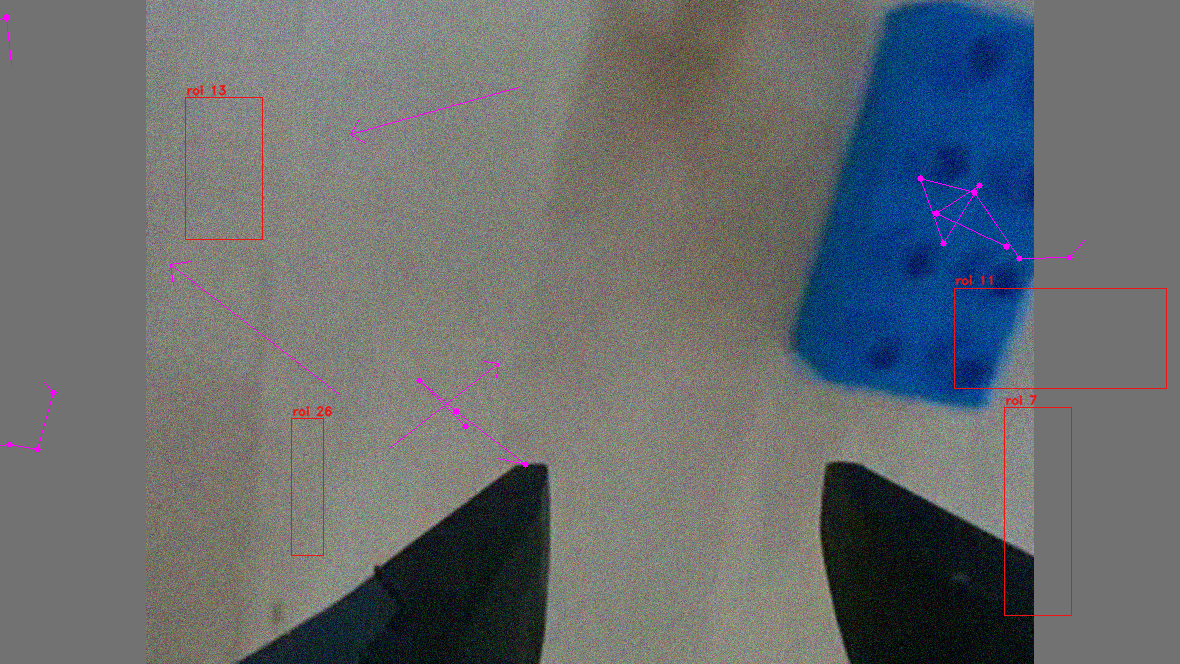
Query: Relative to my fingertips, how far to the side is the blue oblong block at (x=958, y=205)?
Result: Right 5.1 cm.
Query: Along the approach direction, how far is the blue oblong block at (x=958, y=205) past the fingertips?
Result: ~4.8 cm.
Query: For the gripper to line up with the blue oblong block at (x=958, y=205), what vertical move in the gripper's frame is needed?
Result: Up 3.0 cm.
